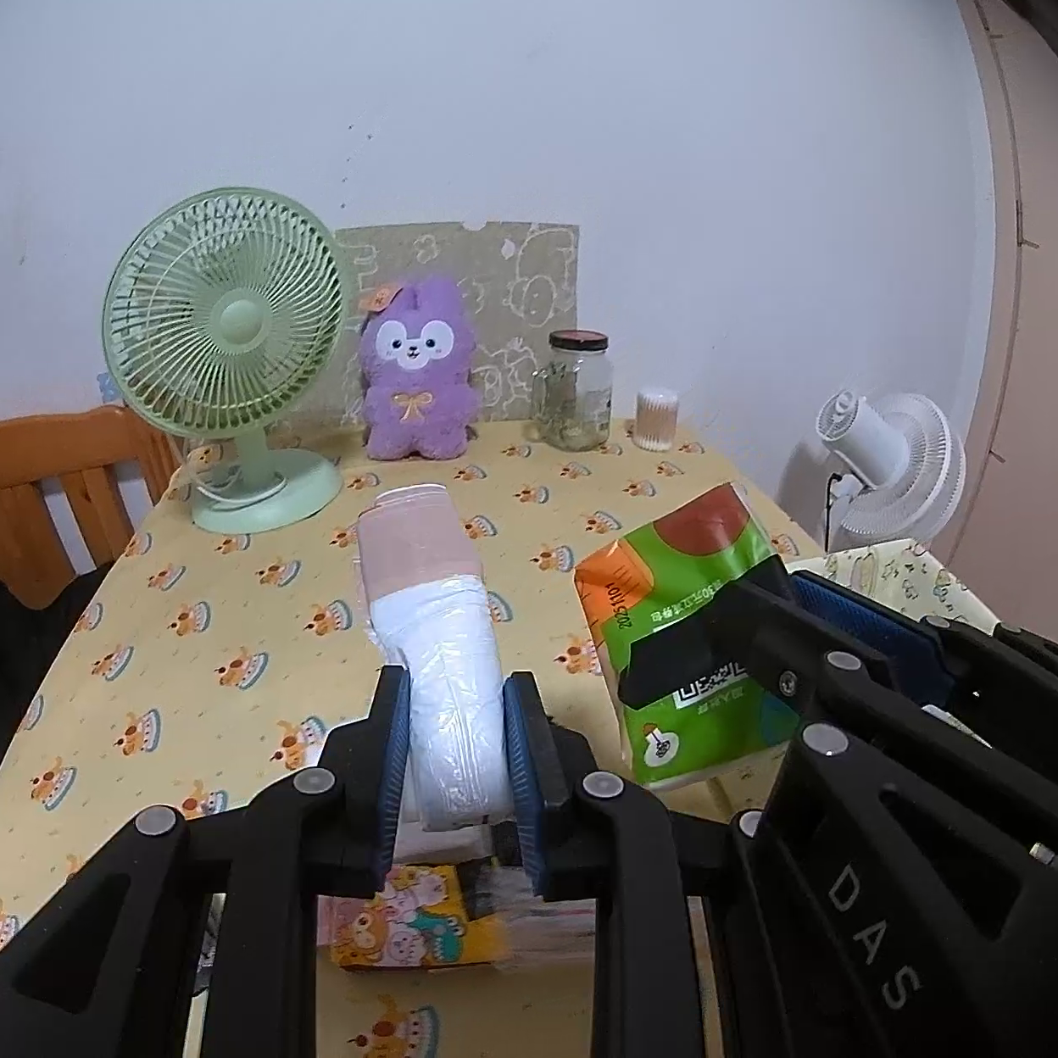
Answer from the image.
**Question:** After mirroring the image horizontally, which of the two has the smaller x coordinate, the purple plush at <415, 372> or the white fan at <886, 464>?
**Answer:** the white fan

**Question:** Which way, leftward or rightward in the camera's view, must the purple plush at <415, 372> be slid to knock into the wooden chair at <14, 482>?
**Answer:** leftward

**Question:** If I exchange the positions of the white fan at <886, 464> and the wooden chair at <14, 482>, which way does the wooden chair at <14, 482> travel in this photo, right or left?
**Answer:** right

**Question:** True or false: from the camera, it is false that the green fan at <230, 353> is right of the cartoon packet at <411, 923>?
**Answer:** true

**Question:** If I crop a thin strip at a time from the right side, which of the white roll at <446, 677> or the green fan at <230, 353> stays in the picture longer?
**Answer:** the green fan

